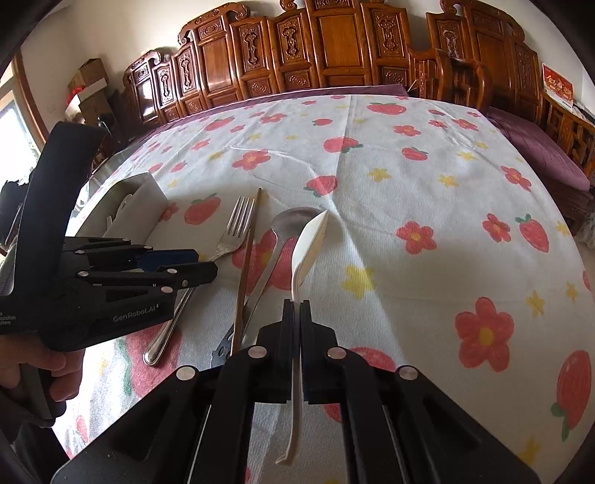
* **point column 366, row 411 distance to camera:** 5 cm.
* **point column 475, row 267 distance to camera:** 14 cm.
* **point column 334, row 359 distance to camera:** 8 cm.
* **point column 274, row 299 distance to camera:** 16 cm.
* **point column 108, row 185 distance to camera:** 46 cm.
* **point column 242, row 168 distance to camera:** 29 cm.
